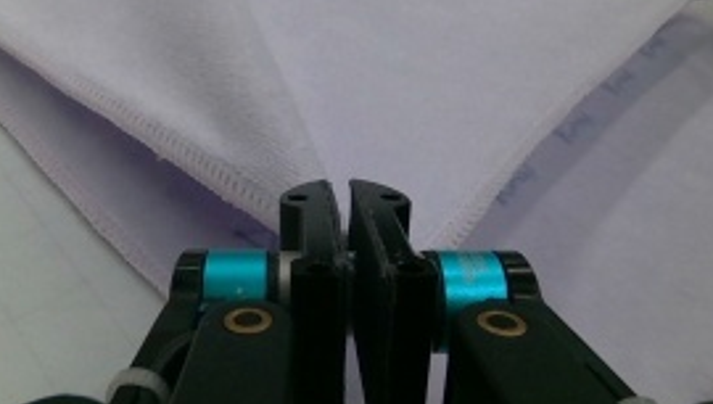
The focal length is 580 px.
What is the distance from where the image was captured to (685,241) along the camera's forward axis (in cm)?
21.6

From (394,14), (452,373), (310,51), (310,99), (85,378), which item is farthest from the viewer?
(394,14)

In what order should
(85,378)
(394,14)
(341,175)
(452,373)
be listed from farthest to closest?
(394,14) > (341,175) > (85,378) > (452,373)

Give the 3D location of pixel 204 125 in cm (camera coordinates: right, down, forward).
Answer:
(-4.7, -2.4, 17.2)

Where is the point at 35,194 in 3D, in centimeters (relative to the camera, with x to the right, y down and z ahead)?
(-9.5, -0.2, 15.9)

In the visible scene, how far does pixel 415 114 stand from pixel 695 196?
0.111 m

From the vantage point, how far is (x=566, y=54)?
281mm

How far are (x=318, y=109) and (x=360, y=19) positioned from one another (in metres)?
0.076

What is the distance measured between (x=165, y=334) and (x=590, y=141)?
8.45 inches

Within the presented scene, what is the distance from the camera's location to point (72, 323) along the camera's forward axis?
13.6 cm

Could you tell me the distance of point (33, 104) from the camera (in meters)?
0.183

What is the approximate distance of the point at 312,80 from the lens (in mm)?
230

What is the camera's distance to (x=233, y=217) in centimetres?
17.1

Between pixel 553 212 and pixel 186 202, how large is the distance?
12.6 centimetres

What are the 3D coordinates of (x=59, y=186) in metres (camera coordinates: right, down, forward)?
(-0.089, -0.005, 0.163)

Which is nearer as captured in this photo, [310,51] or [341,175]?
[341,175]

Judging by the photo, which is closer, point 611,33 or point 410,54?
point 410,54

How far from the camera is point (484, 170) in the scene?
204 mm

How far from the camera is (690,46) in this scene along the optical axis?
0.334 meters

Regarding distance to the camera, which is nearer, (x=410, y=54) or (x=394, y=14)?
(x=410, y=54)

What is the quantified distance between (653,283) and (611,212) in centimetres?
3.1

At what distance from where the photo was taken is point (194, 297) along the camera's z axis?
0.260ft

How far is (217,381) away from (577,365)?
0.040 m
